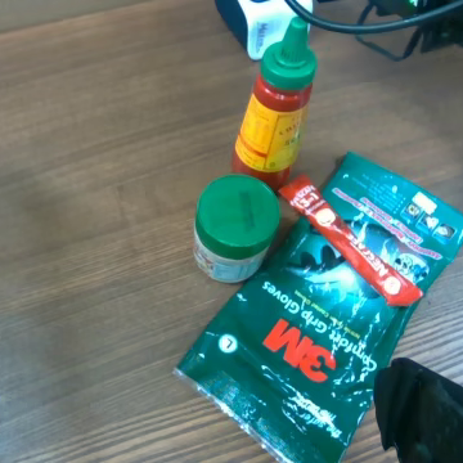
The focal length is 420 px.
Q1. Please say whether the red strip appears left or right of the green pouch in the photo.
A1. Right.

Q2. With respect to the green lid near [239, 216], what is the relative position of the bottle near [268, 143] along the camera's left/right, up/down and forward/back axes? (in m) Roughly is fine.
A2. 0.03 m to the right; 0.06 m up; 0.03 m forward.

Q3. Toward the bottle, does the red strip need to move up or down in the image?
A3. Up.

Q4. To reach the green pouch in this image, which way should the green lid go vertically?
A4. Down.

